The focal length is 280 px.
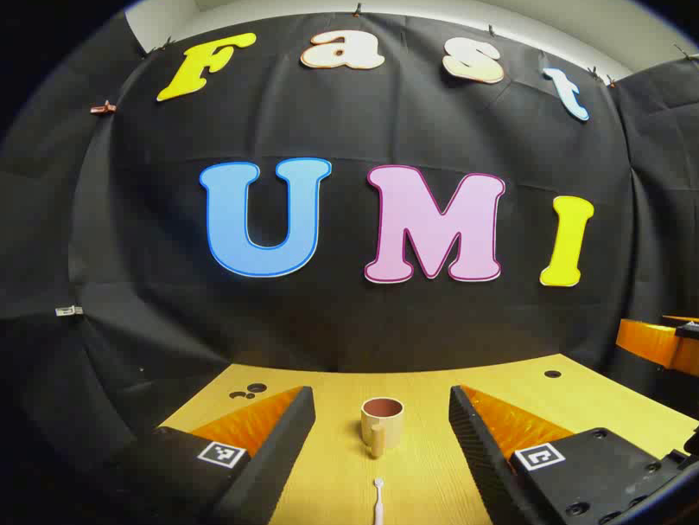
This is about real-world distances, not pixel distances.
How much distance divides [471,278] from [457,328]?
158 millimetres

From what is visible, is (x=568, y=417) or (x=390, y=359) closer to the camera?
(x=568, y=417)

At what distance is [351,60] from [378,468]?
3.485ft

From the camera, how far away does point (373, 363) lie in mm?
720

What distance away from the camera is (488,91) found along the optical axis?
22.34 inches

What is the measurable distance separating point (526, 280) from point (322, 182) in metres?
0.61

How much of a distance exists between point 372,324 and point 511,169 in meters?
0.59

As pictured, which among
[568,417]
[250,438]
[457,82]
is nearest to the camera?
[250,438]

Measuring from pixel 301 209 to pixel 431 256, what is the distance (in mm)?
336

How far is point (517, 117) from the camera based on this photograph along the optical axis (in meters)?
0.57

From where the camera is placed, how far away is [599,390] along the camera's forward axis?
17.07 inches

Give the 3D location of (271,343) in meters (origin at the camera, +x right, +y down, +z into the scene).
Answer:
(-0.219, 0.250, 0.713)

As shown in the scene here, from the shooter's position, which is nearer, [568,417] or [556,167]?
[568,417]

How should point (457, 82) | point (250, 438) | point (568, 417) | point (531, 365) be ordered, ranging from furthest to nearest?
point (531, 365), point (457, 82), point (568, 417), point (250, 438)

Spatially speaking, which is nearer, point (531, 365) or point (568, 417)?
point (568, 417)

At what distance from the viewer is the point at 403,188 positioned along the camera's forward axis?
620 mm

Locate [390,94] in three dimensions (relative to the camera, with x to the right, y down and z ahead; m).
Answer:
(0.092, -0.499, 0.595)

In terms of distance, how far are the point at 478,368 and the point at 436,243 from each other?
0.46 meters

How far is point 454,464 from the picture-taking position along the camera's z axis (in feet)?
1.07

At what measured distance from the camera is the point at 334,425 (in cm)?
47.7

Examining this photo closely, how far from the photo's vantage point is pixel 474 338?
2.242 ft

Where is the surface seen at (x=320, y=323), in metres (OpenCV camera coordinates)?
(-0.076, 0.179, 0.697)

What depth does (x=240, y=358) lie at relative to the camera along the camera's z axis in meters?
0.72
